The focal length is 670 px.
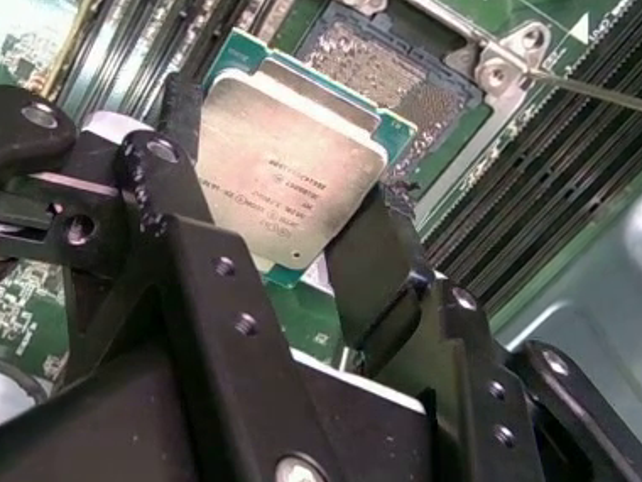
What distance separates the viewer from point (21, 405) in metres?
0.27

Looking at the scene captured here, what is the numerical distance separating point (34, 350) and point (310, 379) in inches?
7.07

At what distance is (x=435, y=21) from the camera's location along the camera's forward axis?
0.589 ft

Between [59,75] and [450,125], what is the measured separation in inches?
4.38

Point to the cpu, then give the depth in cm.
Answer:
(294, 161), 14.4 cm

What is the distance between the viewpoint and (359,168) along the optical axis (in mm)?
147

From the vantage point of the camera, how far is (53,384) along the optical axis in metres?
0.24

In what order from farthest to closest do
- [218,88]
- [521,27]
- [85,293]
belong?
[521,27], [218,88], [85,293]

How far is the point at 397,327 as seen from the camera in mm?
129

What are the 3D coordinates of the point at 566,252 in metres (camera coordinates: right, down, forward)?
(0.078, 0.003, 0.227)

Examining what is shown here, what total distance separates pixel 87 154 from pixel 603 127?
154 mm

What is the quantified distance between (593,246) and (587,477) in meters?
0.13

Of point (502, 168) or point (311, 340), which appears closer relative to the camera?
point (502, 168)

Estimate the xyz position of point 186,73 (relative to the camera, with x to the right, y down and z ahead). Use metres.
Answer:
(-0.037, -0.046, 0.179)

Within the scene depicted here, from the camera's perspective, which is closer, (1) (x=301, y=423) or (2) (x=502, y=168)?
(1) (x=301, y=423)

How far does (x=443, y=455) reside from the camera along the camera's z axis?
0.289 ft

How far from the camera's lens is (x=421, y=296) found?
0.431 feet

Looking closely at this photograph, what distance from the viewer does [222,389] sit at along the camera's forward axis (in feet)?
0.22
